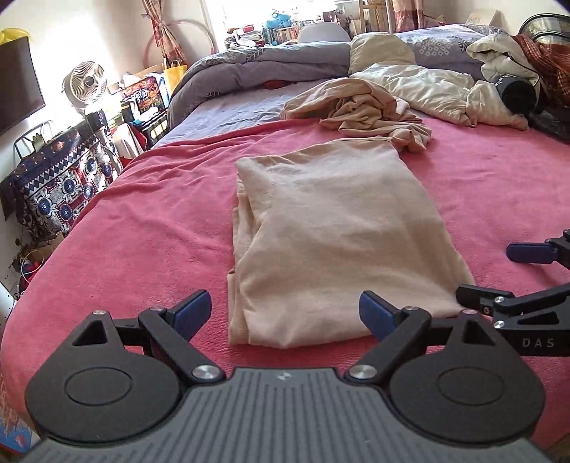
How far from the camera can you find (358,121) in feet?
1.449

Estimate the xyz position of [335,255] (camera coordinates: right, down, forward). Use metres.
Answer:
(0.039, 0.019, 0.211)

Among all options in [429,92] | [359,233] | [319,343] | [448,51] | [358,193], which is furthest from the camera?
[448,51]

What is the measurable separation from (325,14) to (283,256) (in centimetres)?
265.3

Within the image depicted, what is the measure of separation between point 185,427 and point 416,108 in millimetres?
696

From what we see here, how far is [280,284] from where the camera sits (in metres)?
0.197

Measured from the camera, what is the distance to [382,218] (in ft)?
0.741

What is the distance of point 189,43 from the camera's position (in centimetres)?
191.4

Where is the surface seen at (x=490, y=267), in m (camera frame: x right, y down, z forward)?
(0.183, 0.032, 0.186)

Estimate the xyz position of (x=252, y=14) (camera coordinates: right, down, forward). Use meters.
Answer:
(-0.386, -2.481, 2.262)

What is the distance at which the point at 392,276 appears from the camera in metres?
0.196

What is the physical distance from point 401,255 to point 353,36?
8.388 feet

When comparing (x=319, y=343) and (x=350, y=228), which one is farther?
(x=350, y=228)

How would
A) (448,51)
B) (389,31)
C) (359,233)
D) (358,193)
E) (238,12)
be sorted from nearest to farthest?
(359,233) < (358,193) < (448,51) < (389,31) < (238,12)

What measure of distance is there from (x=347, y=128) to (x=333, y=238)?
0.988 feet

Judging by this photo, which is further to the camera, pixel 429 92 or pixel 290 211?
pixel 429 92

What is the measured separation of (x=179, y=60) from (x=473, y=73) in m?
2.312

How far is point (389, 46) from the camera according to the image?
783 mm

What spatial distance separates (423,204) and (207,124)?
0.631 metres

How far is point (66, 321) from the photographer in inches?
7.81

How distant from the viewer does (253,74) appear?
2.970ft

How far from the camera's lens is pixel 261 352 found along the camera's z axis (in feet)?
0.551

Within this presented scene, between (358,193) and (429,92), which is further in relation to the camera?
(429,92)
